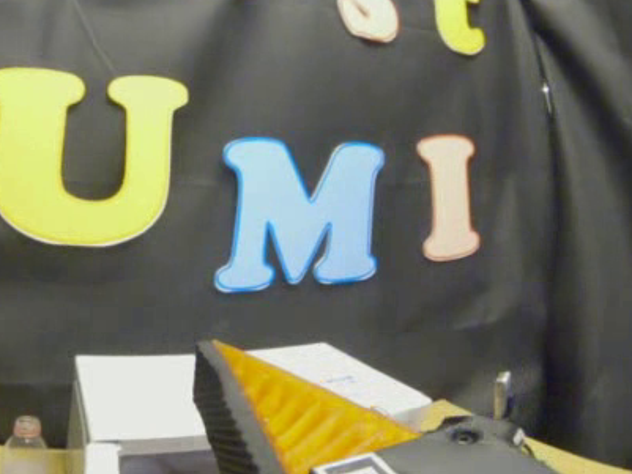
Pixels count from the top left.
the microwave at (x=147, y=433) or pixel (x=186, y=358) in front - The microwave at (x=147, y=433)
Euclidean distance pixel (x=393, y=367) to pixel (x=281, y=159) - 59.0 cm
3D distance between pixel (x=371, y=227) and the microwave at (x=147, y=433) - 68.9 cm
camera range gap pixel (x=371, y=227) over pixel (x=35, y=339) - 35.6 cm
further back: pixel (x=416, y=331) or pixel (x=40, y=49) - Pixel (x=416, y=331)
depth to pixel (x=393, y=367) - 112.2 cm
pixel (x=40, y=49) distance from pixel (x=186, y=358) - 63.8 cm
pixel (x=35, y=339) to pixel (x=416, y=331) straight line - 80.5 cm
